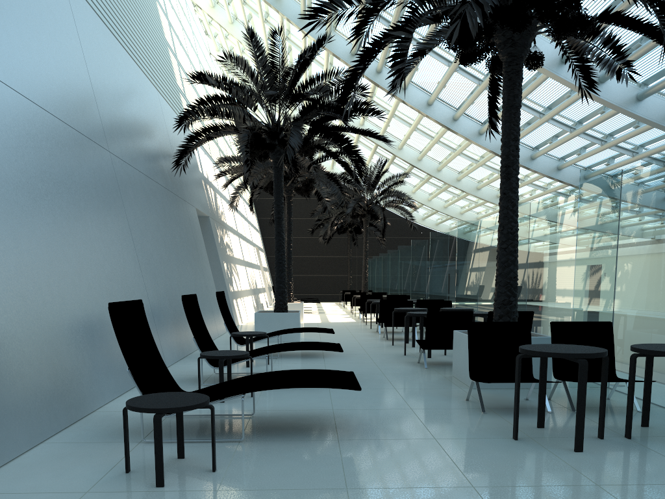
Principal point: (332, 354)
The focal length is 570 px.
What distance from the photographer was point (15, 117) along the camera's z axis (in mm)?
5514

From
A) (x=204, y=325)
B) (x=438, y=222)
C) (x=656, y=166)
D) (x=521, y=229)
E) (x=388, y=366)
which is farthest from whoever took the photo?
(x=438, y=222)

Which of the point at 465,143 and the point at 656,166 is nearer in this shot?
the point at 656,166

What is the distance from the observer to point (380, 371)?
8.42m

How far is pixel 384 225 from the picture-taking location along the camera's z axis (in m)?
27.3

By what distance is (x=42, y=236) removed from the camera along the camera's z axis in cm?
552

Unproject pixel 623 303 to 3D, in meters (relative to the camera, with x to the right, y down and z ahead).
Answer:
(3.46, -0.61, 6.74)

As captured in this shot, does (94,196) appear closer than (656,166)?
No

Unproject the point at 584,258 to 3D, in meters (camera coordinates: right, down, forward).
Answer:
(3.05, -1.17, 6.86)

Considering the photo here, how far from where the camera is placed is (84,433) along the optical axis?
16.3 ft

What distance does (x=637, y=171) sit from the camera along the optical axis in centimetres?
643

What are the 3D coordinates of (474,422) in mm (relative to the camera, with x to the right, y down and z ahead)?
(1345, 636, 5368)

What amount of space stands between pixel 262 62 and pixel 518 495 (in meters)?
10.7

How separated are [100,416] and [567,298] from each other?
21.1 ft

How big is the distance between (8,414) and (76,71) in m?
5.52

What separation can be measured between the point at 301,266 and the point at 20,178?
32.2 metres

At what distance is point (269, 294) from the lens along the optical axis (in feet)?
108

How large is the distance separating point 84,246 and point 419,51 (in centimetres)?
563

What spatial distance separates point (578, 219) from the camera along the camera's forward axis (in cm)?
680

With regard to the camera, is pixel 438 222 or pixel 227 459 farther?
pixel 438 222

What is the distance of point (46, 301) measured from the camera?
5.29 m

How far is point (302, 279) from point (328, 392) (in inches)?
1224

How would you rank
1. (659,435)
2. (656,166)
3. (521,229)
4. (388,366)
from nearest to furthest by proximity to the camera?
(659,435), (656,166), (388,366), (521,229)
